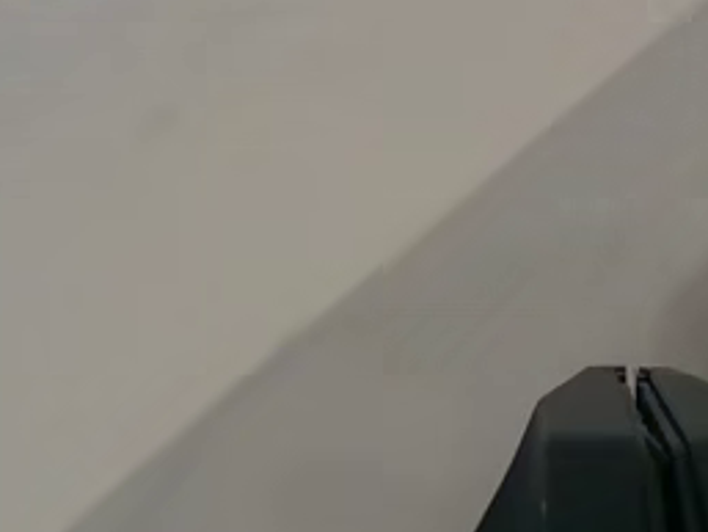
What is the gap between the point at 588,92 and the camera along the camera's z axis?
337mm

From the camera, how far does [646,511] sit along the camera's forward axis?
68mm

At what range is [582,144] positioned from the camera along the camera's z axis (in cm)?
31.4

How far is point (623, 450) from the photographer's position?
2.89 inches

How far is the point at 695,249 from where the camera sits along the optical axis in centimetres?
25.7

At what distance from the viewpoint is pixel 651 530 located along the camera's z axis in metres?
0.07

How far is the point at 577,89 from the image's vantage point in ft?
1.11

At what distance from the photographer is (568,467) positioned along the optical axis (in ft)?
0.24

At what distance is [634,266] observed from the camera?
26.1 centimetres
